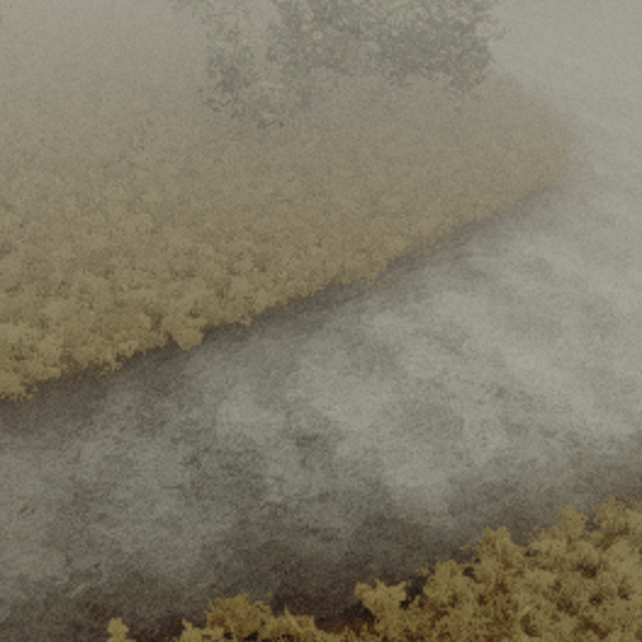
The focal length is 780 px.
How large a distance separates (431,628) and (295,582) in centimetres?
204

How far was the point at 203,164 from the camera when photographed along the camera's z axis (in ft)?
80.6

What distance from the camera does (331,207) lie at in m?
22.7

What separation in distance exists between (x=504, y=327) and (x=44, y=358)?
1064cm

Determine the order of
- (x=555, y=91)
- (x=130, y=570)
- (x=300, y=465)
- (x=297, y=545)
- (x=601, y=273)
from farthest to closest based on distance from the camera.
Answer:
(x=555, y=91) > (x=601, y=273) > (x=300, y=465) > (x=297, y=545) > (x=130, y=570)

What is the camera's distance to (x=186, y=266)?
744 inches

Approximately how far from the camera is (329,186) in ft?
78.1

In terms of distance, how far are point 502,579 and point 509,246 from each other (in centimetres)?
1253

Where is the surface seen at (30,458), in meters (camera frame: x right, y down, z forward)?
(-5.10, 2.39, 13.09)

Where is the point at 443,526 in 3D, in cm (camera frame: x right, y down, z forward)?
(196, 340, 1313)

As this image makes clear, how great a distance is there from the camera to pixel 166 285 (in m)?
17.8

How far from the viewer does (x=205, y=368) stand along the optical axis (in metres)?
16.0

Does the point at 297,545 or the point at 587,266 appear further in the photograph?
the point at 587,266

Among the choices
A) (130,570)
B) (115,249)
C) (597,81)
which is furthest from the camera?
(597,81)

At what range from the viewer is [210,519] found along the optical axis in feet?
41.1

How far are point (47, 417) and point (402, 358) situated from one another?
7657 millimetres

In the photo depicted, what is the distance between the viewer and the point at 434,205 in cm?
2362

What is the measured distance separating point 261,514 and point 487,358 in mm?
7233

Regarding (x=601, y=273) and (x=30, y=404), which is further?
(x=601, y=273)

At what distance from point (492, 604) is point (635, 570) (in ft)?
7.81

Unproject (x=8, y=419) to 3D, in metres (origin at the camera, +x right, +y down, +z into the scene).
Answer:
(-5.79, 1.81, 13.78)

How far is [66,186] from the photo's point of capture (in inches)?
835
